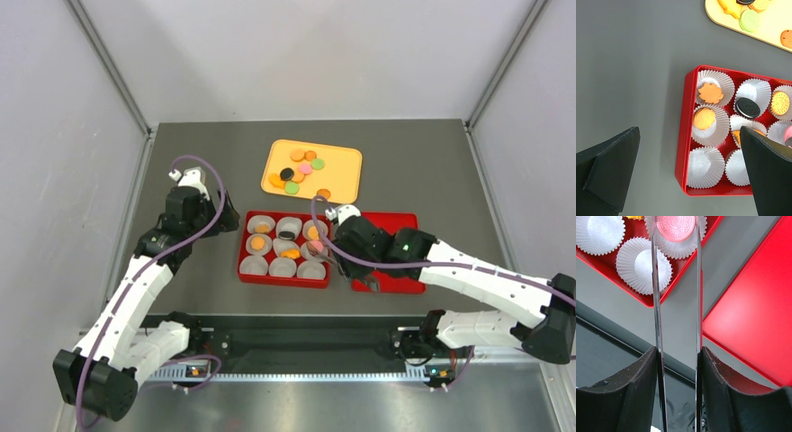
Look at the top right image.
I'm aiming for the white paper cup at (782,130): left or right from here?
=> Right.
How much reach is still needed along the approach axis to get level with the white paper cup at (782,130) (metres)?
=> 0.109 metres.
